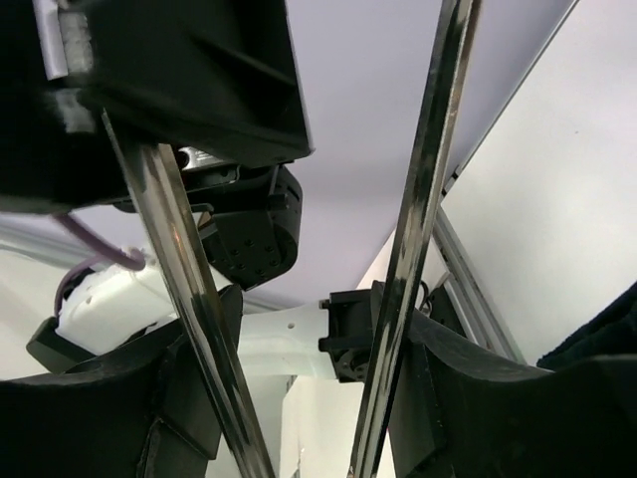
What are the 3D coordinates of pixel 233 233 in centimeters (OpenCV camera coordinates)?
(-5.6, -0.5, 25.1)

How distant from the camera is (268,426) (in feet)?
2.900

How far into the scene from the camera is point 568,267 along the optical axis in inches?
12.50

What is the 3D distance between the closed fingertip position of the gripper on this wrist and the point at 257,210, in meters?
0.104

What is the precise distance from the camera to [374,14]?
0.474 m

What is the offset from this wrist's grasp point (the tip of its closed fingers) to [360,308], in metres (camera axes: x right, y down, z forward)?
(0.043, 0.043, 0.223)

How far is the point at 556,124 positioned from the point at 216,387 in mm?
422

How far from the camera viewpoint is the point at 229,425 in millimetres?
86

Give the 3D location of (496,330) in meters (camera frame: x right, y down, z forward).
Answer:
(0.168, 0.084, 0.374)

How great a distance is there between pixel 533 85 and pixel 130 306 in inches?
18.71

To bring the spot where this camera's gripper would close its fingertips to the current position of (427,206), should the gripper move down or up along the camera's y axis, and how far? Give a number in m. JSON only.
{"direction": "up", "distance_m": 0.027}

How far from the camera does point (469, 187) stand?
0.498 metres

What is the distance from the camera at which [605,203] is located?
11.96 inches

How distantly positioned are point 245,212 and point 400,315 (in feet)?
0.555

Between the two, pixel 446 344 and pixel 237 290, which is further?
pixel 237 290

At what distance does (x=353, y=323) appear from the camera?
36.2cm

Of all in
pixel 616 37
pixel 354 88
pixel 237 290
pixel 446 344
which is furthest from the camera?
pixel 354 88

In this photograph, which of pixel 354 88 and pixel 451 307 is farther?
pixel 354 88

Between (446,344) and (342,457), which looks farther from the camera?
(342,457)

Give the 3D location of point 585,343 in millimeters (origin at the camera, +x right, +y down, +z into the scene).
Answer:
(180, 69, 264)

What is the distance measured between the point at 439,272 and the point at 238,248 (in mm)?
311

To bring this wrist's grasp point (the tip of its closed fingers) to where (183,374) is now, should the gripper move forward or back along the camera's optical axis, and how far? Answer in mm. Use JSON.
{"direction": "back", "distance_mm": 67}

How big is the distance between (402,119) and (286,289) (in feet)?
1.188

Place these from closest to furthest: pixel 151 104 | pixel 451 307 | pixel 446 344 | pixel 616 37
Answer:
pixel 151 104
pixel 446 344
pixel 616 37
pixel 451 307

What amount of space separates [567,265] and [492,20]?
1.086ft

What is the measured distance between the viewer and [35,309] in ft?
2.723

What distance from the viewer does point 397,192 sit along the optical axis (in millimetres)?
614
